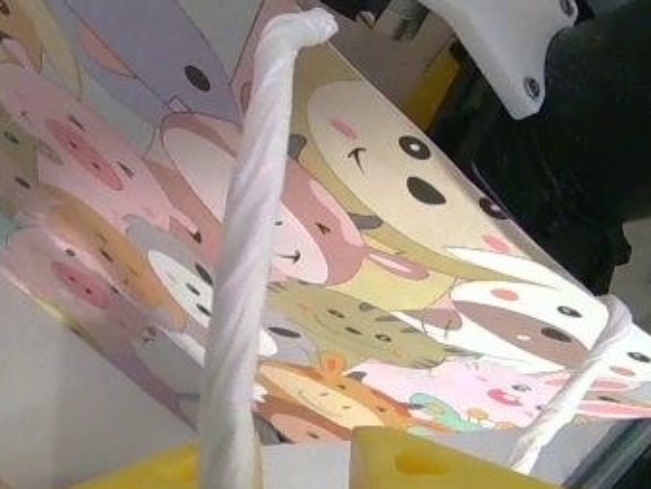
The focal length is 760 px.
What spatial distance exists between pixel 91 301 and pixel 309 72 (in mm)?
212

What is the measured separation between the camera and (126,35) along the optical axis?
0.149 meters

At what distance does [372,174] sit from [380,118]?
1.9 centimetres

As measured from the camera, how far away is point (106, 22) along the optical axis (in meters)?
0.148

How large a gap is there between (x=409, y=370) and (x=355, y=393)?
4.0cm

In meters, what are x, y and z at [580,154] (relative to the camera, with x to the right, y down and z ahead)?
(0.065, -0.023, 0.194)

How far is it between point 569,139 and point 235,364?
148mm

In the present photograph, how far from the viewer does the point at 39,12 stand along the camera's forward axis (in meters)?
0.156

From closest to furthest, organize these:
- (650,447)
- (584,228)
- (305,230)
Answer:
(305,230) < (584,228) < (650,447)

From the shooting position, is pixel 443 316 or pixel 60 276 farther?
pixel 60 276

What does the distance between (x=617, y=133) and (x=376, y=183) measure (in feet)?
0.236

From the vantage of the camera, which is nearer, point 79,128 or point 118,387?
point 79,128

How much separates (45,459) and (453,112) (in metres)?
0.234

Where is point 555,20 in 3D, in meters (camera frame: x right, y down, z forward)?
(0.064, -0.062, 0.208)

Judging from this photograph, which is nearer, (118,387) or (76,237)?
(76,237)

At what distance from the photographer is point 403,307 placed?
0.630 ft

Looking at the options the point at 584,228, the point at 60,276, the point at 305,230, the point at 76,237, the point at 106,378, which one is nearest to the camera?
the point at 305,230

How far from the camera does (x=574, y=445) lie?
20.89 inches

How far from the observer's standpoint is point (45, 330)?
1.108 ft

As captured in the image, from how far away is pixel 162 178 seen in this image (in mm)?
191

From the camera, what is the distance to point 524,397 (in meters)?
0.210

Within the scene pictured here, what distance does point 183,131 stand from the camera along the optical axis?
167 mm

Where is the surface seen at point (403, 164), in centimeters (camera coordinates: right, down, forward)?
(1.5, -1.5, 14.3)
